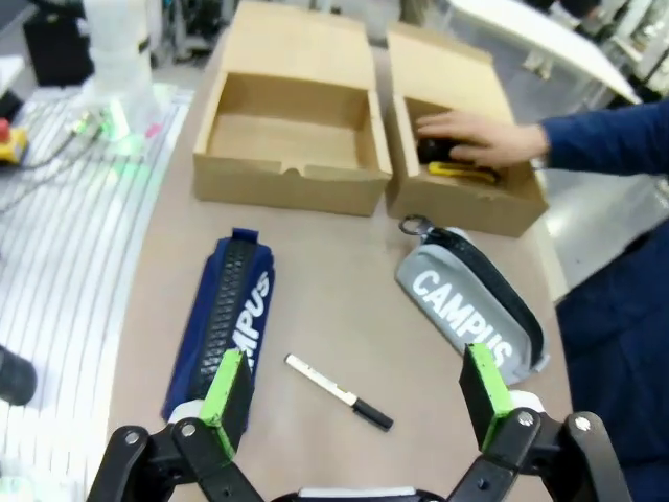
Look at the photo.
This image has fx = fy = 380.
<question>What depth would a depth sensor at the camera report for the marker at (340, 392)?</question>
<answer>~393 millimetres.</answer>
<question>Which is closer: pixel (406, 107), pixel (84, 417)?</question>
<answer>Pixel (84, 417).</answer>
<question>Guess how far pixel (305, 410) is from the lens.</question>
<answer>~381 millimetres.</answer>
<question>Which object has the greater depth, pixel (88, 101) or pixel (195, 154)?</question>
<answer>Pixel (88, 101).</answer>
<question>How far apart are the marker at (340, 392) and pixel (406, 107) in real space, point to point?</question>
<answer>~448 millimetres.</answer>
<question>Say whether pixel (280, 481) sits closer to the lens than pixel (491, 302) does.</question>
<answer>Yes.</answer>
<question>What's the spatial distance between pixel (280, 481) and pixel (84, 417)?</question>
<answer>~307 millimetres.</answer>
